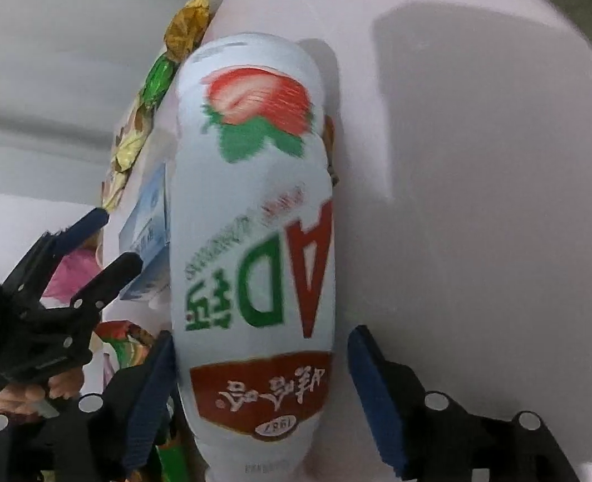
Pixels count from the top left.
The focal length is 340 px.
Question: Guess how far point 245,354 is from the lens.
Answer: 9.6 cm

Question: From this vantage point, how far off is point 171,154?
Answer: 32.7 cm

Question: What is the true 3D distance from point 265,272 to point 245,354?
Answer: 2.5 cm

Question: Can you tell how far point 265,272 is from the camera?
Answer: 10.1 cm

